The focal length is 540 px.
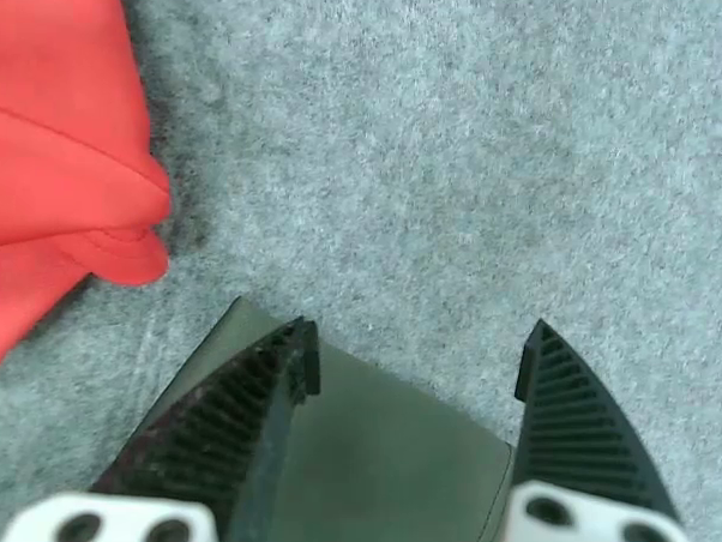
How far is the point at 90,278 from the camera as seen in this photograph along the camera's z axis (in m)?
0.189

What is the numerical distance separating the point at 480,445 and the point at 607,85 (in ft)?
0.573

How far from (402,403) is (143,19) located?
6.93 inches

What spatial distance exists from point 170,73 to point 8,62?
0.068 metres

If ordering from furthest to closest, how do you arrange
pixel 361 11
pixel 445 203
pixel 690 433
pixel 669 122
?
pixel 690 433 > pixel 669 122 > pixel 445 203 > pixel 361 11

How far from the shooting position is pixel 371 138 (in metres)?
0.212

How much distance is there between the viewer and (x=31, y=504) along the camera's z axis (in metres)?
0.197

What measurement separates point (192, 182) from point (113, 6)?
2.56 inches

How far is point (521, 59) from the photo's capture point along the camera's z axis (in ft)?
0.750

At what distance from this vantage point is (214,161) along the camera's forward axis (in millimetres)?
194

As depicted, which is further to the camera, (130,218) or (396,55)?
(396,55)

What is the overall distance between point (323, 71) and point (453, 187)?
7.2 cm

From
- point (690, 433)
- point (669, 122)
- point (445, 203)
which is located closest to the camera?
point (445, 203)

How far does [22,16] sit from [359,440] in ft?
0.605

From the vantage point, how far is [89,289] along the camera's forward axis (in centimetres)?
18.9

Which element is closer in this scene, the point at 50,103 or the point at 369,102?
the point at 50,103

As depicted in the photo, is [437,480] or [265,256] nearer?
[265,256]

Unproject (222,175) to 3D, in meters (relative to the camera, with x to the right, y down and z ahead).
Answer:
(-0.050, -0.034, 0.196)

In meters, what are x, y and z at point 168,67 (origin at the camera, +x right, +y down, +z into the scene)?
(-0.065, -0.068, 0.182)

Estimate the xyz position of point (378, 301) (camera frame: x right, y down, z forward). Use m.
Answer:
(0.007, 0.013, 0.229)

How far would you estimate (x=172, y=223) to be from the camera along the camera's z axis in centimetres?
19.4

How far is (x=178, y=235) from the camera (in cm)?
19.5

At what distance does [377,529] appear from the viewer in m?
0.239
